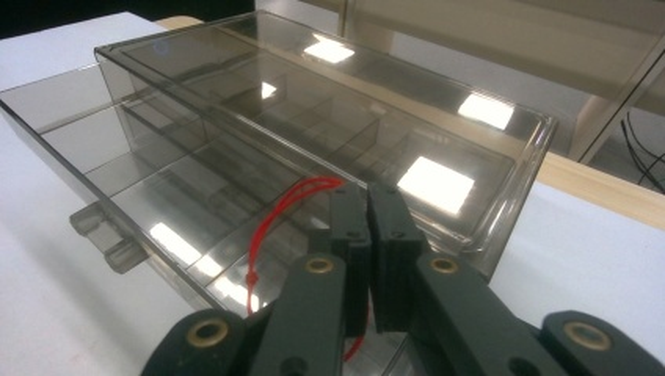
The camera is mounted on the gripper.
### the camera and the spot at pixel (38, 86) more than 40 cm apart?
no

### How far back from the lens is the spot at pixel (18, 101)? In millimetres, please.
171 mm

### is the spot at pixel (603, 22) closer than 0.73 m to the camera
no

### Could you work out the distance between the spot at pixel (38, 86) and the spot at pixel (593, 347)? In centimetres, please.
24.2 cm

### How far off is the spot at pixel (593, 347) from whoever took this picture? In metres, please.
0.053 m

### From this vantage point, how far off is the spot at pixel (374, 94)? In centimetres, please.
20.8 cm

